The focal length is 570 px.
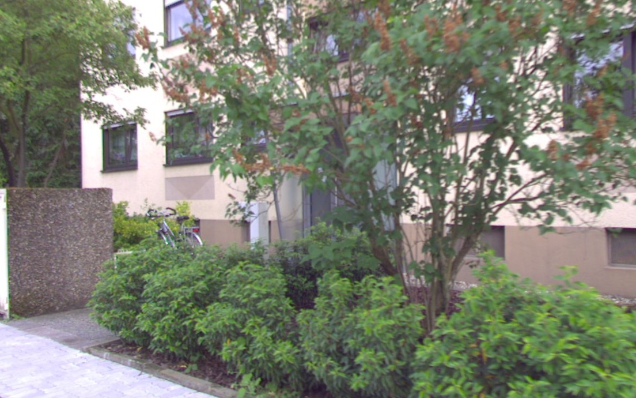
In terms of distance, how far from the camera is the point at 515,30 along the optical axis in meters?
2.47

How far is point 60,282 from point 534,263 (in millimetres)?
6074

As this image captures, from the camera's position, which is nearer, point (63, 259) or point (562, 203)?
point (562, 203)

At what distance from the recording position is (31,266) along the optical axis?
718 centimetres

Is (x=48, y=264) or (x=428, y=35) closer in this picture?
(x=428, y=35)

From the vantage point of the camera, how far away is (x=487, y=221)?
3655 millimetres

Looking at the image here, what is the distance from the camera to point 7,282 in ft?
23.1

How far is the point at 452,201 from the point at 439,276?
508 cm

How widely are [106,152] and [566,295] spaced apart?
507 inches

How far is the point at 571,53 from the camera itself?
9.51 ft

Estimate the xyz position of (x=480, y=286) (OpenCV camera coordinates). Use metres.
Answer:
(2.27, 1.18, 7.87)

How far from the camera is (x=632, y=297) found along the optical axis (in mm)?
6558

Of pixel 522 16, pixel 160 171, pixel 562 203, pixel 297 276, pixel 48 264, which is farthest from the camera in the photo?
pixel 160 171

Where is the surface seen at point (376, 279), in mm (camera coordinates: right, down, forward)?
(786, 1035, 7612)

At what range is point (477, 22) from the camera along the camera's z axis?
242cm

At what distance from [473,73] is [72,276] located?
6.28m

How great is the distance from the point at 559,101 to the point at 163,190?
11.8 metres

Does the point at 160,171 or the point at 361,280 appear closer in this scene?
the point at 361,280

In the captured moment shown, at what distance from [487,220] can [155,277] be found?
7.23m

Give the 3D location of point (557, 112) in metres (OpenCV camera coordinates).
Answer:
(1.29, -0.45, 3.01)

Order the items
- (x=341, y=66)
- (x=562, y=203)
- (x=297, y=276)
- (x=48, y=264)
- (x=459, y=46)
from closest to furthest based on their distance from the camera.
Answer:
1. (x=459, y=46)
2. (x=562, y=203)
3. (x=341, y=66)
4. (x=297, y=276)
5. (x=48, y=264)

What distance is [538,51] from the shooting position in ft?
8.86

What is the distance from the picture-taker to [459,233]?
4.52m
